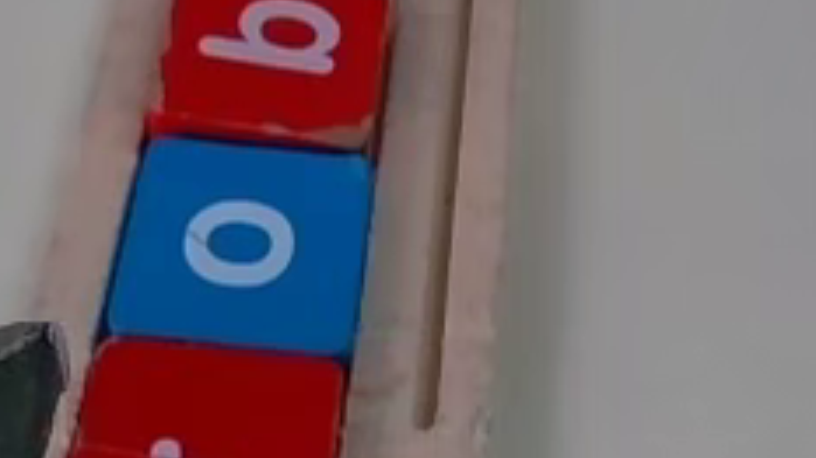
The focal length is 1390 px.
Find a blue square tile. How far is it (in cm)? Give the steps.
Pixel: (243, 239)
Edge pixels: (125, 233), (365, 258)
Span in the image = sqrt((365 - 125)**2 + (258 - 233)**2) = 241 px
Real span ~ 3.1 cm
Depth = focal length * real span / span in the image = 1390 * 3.1 / 241 = 17.9 cm
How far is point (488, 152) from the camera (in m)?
0.195
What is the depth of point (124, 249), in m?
0.176
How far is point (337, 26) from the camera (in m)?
0.197
